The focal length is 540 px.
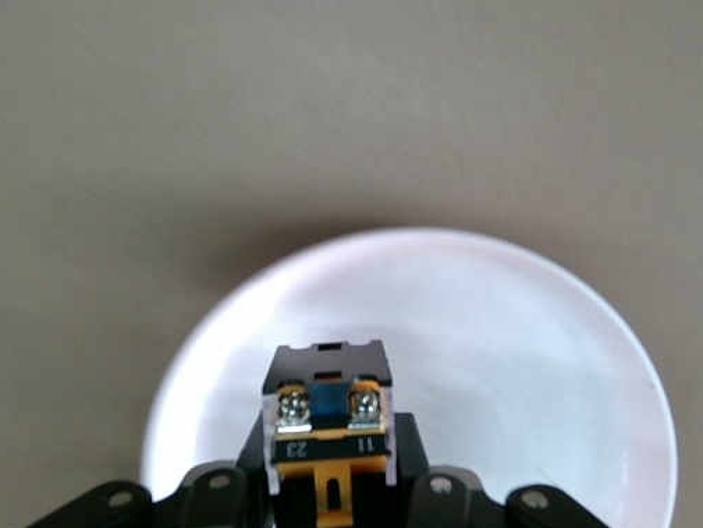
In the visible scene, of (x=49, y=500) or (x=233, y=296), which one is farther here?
(x=49, y=500)

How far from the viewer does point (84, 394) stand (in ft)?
0.671

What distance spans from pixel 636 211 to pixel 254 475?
0.157 meters

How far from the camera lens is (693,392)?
20.1 cm

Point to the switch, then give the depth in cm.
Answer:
(327, 447), 11.4 cm

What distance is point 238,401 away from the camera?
0.645 feet

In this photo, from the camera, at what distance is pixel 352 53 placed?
180 millimetres

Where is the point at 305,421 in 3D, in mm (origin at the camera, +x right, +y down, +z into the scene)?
(-10, 33, 115)

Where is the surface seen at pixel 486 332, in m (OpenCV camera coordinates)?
(0.049, 0.025, 0.193)

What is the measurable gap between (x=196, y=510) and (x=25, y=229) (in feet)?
0.450

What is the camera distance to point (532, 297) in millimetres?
189

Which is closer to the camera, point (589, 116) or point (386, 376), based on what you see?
point (386, 376)

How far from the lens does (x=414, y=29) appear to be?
0.585 feet

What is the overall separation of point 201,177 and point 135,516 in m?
0.118

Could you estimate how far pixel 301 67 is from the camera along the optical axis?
18.1cm

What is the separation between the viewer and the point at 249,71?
18.2 cm

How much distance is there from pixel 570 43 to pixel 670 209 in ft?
0.229

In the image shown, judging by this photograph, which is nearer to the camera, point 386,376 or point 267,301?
point 386,376

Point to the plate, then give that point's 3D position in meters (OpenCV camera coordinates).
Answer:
(528,357), at (0.065, 0.034, 0.195)
